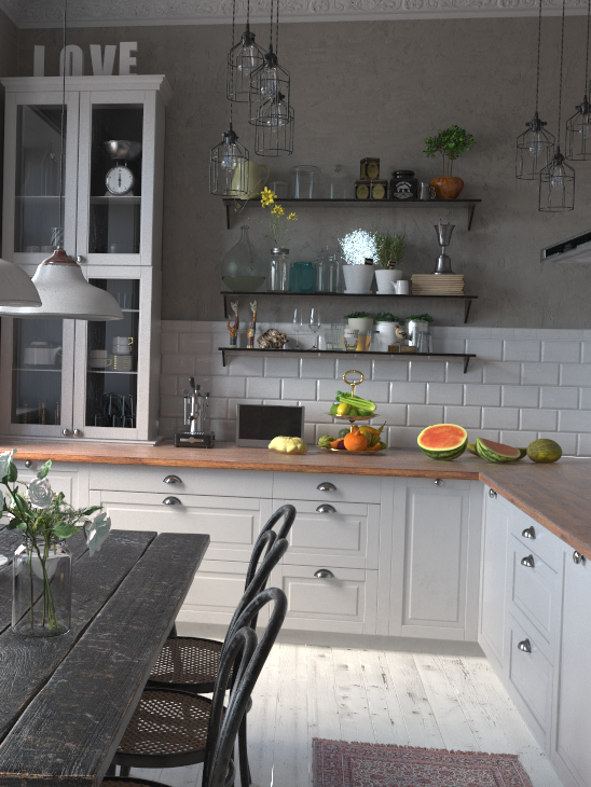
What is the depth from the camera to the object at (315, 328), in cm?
501.2
